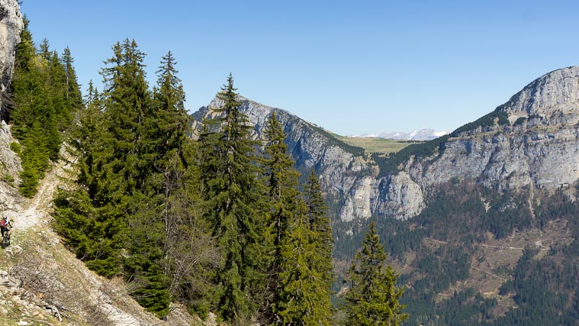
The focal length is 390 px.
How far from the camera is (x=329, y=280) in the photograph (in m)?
47.4

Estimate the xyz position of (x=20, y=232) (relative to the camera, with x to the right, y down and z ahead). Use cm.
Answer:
(-1471, 380, 2019)

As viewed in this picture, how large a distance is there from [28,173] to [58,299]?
1709cm

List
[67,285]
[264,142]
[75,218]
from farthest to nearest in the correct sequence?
[264,142], [75,218], [67,285]

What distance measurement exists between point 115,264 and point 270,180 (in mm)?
13522

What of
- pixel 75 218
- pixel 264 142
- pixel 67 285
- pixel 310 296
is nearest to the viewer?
pixel 67 285

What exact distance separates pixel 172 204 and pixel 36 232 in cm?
845

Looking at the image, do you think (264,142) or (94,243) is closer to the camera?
(94,243)

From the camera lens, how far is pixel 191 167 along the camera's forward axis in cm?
2965

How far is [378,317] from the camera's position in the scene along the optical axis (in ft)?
91.8

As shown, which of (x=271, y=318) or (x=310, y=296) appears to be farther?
(x=271, y=318)

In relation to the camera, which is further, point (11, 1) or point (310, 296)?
point (11, 1)

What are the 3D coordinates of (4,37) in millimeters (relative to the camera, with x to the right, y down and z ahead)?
(-25498, -11171, 32471)

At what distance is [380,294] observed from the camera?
1099 inches

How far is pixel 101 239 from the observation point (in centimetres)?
2303

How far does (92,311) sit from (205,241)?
1161cm

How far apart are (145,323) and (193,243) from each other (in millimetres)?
7037

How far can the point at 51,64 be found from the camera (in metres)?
59.0

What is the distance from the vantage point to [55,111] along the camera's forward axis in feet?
134

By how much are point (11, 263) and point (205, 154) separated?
17.2 metres

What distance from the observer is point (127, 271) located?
24511mm

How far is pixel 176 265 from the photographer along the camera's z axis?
25.9 m

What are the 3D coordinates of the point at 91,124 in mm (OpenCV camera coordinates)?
(-13101, -2520, 24747)
